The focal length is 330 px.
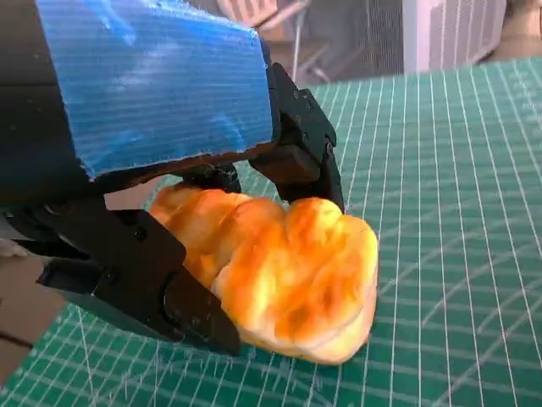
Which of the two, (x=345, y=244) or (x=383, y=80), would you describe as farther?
(x=383, y=80)

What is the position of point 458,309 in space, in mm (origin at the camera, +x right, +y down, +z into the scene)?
(78, 43, 136)

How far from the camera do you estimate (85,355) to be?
6.69 inches

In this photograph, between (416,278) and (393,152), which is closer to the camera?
(416,278)

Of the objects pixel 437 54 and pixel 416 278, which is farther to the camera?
pixel 437 54

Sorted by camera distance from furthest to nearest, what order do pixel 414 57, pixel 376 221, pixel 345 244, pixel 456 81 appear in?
pixel 414 57 → pixel 456 81 → pixel 376 221 → pixel 345 244

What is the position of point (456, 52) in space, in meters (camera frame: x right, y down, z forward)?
(0.708, -0.583, 1.250)

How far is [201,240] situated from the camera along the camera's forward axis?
4.93 inches

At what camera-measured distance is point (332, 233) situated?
12.4 cm

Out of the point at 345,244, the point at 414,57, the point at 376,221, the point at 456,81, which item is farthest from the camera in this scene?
the point at 414,57

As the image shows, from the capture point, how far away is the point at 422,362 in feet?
0.412

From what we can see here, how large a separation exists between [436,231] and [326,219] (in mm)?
75

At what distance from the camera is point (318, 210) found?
12.8cm

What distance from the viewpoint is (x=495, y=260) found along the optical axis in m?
0.147

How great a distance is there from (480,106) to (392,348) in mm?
190

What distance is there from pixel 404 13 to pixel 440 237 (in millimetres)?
1180

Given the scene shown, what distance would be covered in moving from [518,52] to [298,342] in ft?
5.587

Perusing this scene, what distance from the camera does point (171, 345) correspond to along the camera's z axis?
0.527 feet

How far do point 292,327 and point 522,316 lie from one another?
0.302 feet

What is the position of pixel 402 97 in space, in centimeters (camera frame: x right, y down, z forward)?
(10.8, -8.9, 27.0)

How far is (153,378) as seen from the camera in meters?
0.151

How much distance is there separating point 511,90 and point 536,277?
0.162m

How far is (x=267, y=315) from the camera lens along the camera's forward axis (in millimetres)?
112
